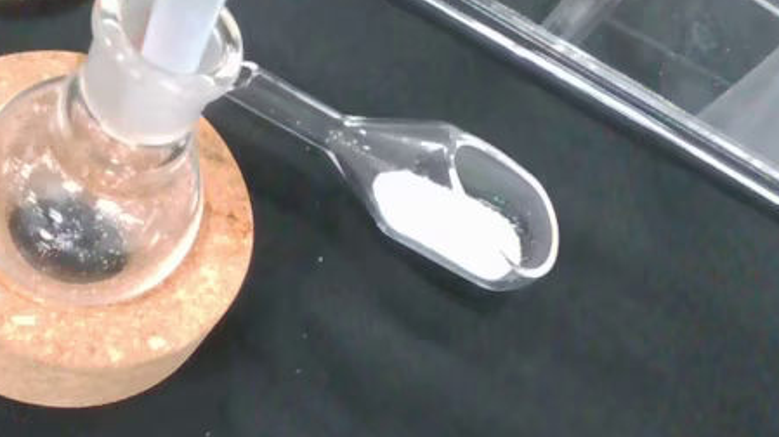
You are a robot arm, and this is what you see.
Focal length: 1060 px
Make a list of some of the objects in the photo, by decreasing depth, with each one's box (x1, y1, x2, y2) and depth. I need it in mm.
- white powder: [373, 170, 522, 281]; 302 mm
- glass weighing funnel: [227, 62, 559, 291]; 299 mm

